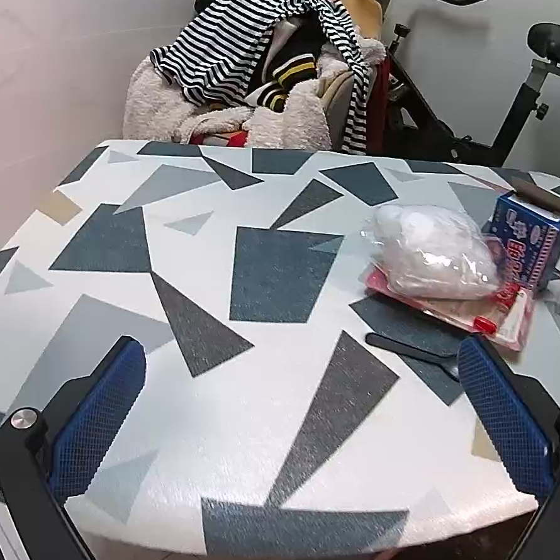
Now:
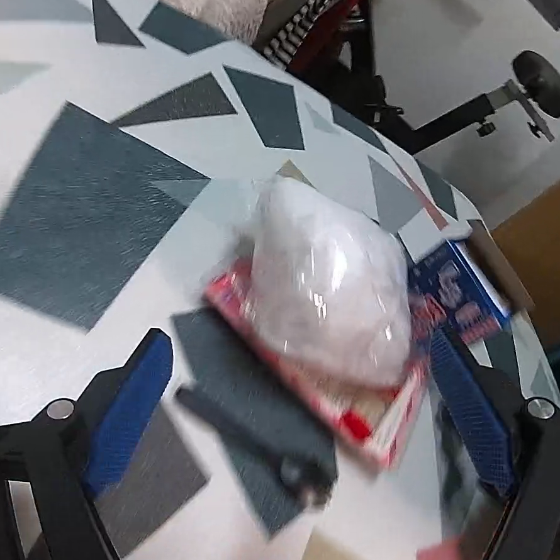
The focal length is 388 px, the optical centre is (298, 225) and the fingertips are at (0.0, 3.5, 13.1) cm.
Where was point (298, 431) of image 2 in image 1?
[451, 344]
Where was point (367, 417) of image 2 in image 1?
[490, 320]
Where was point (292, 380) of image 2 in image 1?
[434, 313]
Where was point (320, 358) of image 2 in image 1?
[434, 281]
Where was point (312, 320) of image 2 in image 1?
[420, 264]
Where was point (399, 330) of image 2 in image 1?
[480, 256]
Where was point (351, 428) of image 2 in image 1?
[481, 329]
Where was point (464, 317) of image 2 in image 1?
[535, 238]
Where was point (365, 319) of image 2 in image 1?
[451, 253]
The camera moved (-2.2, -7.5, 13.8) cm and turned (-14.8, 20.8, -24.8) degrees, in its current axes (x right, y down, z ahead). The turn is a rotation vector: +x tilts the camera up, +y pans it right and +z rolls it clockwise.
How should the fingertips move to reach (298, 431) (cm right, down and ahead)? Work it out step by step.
Match in image 1: (451, 344)
Lens distortion: large, but it has little effect on this depth
Without the rotation = (451, 344) rotated by (14.8, -20.8, 24.8) degrees = (266, 257)
Disparity in y = 257 - 431 = -174 px
Pixels from centre = 257 - 225 = 32 px
Depth = (focal length * move down - pixels from centre * move ahead) / disparity = (388 * (-7.5) - 32 * 13.8) / (-174) = (-2910 - 441.6) / (-174) = -3351.6 / (-174) = 19.3 cm
Right of the camera: about 0.0 cm
Down from the camera: about 11.4 cm
Offset = (right, down, depth) - fingertips = (0.0, 11.4, 19.3) - (0.0, 3.5, 13.1) = (0.0, 7.9, 6.2) cm
Would the fingertips close on that exact spot? no
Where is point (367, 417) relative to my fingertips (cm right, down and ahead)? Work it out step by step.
Match in image 1: (490, 320)
Lens distortion: large, but it has little effect on this depth
Without the rotation = (490, 320) rotated by (14.8, -20.8, 24.8) degrees = (305, 250)
Disparity in y = 250 - 417 = -167 px
Pixels from centre = 250 - 225 = 25 px
Depth = (focal length * move down - pixels from centre * move ahead) / disparity = (388 * (-7.5) - 25 * 13.8) / (-167) = (-2910 - 345) / (-167) = -3255 / (-167) = 19.5 cm
Right of the camera: about 3.8 cm
Down from the camera: about 10.7 cm
Offset = (right, down, depth) - fingertips = (3.8, 10.7, 19.5) - (0.0, 3.5, 13.1) = (3.8, 7.2, 6.4) cm
Would the fingertips close on that exact spot? no
